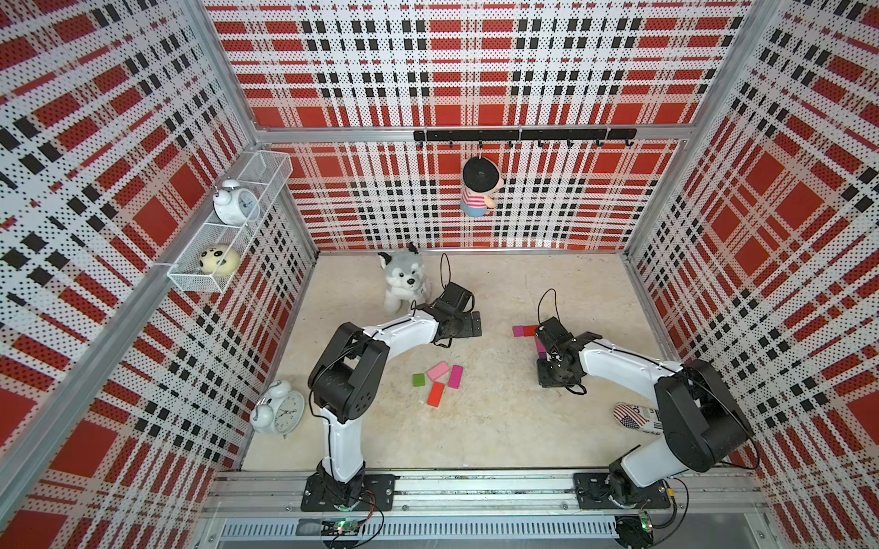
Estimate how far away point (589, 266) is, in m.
1.202
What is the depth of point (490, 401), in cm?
88.8
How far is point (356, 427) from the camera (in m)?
0.591
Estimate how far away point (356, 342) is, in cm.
55.5
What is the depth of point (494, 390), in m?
0.907
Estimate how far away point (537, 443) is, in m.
0.823
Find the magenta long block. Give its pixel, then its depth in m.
(456, 375), 0.934 m
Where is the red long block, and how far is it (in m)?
(437, 390), 0.901 m
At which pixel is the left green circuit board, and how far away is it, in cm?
(345, 526), 70.7 cm
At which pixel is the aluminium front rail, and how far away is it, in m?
(543, 510), 0.733 m
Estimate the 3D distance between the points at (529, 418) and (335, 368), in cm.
54.1
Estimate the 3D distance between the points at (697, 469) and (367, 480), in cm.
64.5
